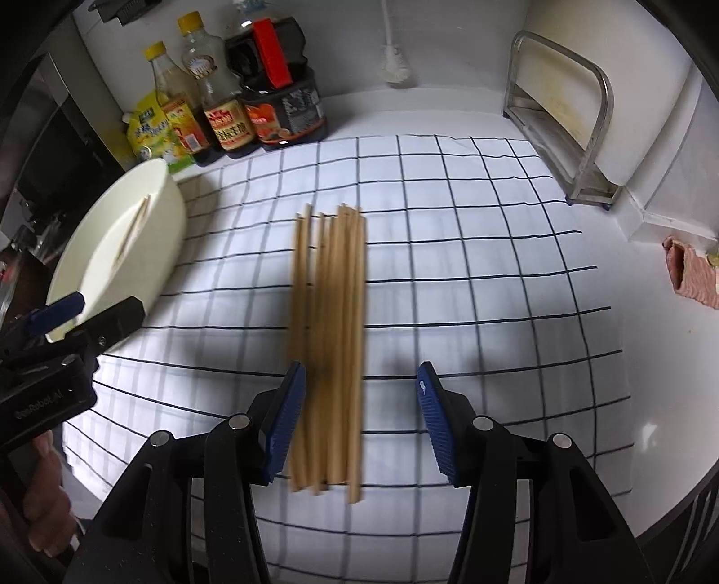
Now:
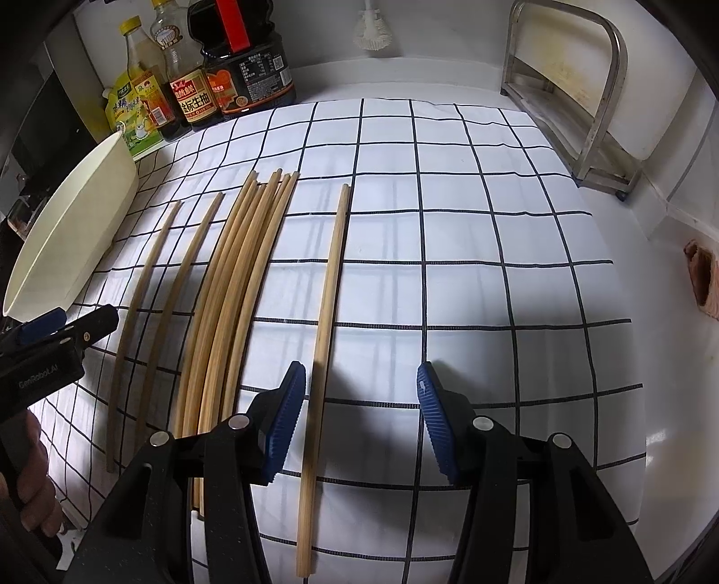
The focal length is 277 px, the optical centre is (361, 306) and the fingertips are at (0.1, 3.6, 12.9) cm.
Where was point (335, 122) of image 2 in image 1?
[380, 159]
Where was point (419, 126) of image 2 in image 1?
[448, 163]
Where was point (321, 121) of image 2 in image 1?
[367, 157]
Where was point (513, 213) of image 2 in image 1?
[525, 236]
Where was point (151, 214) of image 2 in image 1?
[214, 240]
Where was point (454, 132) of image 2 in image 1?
[475, 167]
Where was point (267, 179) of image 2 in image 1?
[334, 211]
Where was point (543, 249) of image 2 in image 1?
[547, 262]
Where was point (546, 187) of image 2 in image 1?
[548, 212]
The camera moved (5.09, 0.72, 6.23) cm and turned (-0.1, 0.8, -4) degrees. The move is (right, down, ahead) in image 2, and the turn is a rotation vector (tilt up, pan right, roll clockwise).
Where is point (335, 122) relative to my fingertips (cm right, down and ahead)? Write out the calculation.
In image 1: (380, 159)
Lens distortion: too large to triangulate
Estimated depth ≈ 21.1 cm
Right of the camera ≈ -2.3 cm
Down from the camera ≈ -16.7 cm
From the fingertips = (right, down, depth) - fingertips = (-2.3, -16.7, 21.1) - (0.1, 3.6, 12.9) = (-2.4, -20.3, 8.2) cm
Between the fingers? no
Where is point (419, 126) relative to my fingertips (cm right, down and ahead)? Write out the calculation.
In image 1: (448, 163)
Lens distortion: too large to triangulate
Estimated depth ≈ 20.0 cm
Right of the camera ≈ 5.1 cm
Down from the camera ≈ -15.7 cm
From the fingertips = (right, down, depth) - fingertips = (5.1, -15.7, 20.0) - (0.1, 3.6, 12.9) = (5.0, -19.3, 7.1) cm
Between the fingers? no
